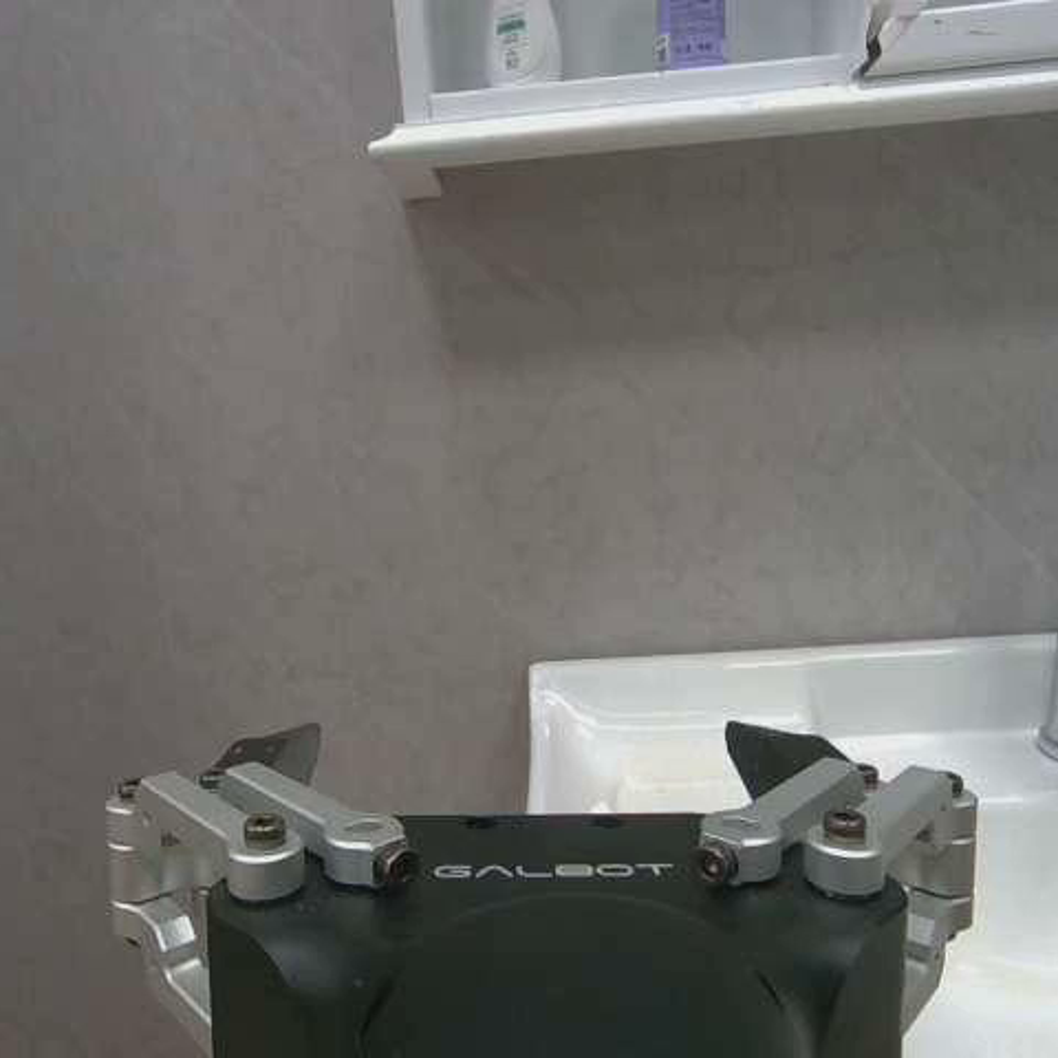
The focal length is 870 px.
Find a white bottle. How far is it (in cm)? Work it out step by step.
Pixel: (523, 49)
Endpoints: (488, 42), (560, 42)
Size in pixels = 560 - 488 = 72 px
True size: about 4.6 cm
Depth = focal length * true size / size in pixels = 870 * 4.6 / 72 = 55.6 cm
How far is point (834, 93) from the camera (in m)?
0.502
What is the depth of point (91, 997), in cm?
80.3
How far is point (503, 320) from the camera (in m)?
0.654
